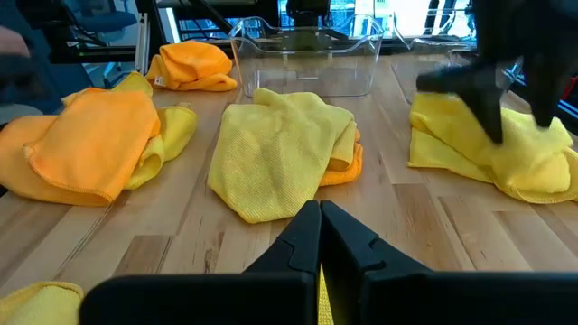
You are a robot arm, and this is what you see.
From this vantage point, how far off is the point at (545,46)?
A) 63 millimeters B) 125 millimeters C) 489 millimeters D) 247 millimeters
D) 247 millimeters
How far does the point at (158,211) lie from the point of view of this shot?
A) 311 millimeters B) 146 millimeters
A) 311 millimeters
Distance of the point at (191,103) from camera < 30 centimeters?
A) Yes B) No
B) No
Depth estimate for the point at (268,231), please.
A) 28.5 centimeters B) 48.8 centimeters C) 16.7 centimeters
A) 28.5 centimeters
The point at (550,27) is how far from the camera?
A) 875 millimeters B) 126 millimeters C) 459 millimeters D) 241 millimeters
D) 241 millimeters
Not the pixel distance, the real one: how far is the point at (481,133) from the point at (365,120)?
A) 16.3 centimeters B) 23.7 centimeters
A) 16.3 centimeters
